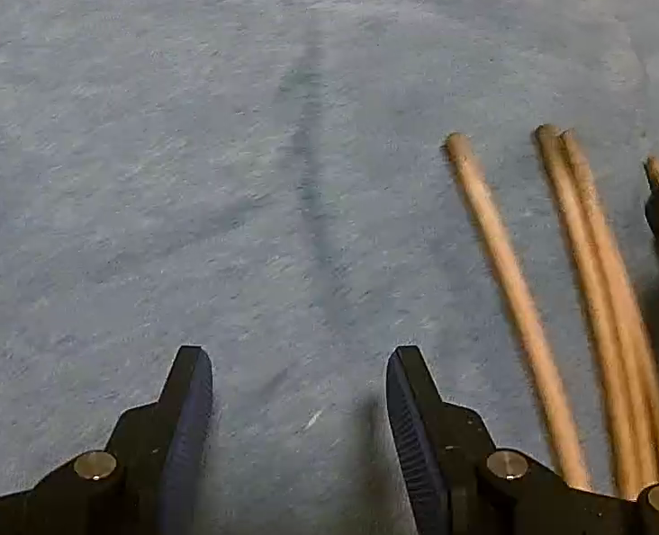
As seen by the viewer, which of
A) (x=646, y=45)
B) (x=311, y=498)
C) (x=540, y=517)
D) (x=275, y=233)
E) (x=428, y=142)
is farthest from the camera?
(x=646, y=45)

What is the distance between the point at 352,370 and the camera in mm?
159

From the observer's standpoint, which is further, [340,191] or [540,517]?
[340,191]

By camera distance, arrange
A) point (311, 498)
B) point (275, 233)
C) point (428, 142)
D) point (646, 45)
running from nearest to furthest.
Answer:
point (311, 498) < point (275, 233) < point (428, 142) < point (646, 45)

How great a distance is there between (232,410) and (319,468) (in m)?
0.029

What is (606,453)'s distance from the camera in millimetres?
170

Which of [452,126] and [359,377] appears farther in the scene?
[452,126]

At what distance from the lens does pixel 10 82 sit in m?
0.159

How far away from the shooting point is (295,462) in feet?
0.479

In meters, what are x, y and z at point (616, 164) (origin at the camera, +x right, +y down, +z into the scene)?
(0.125, -0.042, 0.215)

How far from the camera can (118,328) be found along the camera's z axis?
0.145 m

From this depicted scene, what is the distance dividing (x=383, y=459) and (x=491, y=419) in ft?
0.124

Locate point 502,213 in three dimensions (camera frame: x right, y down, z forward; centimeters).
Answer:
(6.2, -1.8, 19.0)

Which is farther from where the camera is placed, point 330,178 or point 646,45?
point 646,45

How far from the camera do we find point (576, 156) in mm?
201

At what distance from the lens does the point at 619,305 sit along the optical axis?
186 mm

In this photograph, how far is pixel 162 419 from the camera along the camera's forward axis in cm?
9.9

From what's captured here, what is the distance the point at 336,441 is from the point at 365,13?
162 mm

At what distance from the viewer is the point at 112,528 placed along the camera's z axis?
2.92 inches

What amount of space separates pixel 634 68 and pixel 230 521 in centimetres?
27.3

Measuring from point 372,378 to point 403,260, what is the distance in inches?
1.54

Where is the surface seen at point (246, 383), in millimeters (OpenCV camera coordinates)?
(-23, 32, 150)

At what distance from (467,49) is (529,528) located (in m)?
0.196
